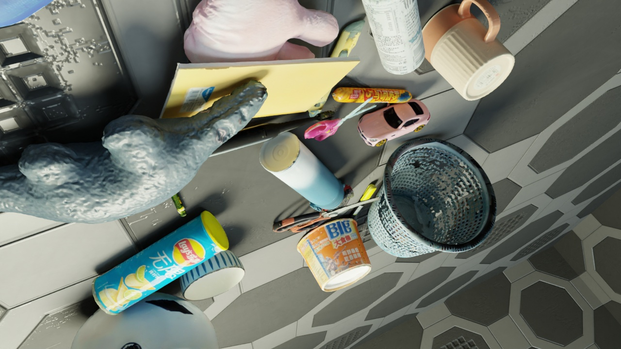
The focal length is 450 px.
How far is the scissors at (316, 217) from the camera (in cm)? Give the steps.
Opposite edges: (273, 224), (378, 199)
Real span parallel to the image plane: about 20.5 cm
Span in the image = sqrt((378 - 273)^2 + (224 - 199)^2) = 108 px
Distance = focal length * real span / span in the image = 450 * 20.5 / 108 = 85.4 cm
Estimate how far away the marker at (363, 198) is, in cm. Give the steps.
Opposite edges: (374, 183), (352, 217)
Real span parallel to the image plane: about 8.7 cm
Span in the image = sqrt((374 - 352)^2 + (217 - 183)^2) = 40 px
Distance = focal length * real span / span in the image = 450 * 8.7 / 40 = 97.9 cm
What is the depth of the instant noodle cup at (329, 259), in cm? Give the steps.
Opposite edges: (321, 225), (351, 284)
Real span parallel to the image plane: about 14.8 cm
Span in the image = sqrt((351 - 321)^2 + (284 - 225)^2) = 66 px
Distance = focal length * real span / span in the image = 450 * 14.8 / 66 = 100.9 cm
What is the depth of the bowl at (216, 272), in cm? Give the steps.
Opposite edges: (183, 296), (240, 261)
Real span parallel to the image plane: about 12.3 cm
Span in the image = sqrt((240 - 183)^2 + (296 - 261)^2) = 67 px
Distance = focal length * real span / span in the image = 450 * 12.3 / 67 = 82.6 cm
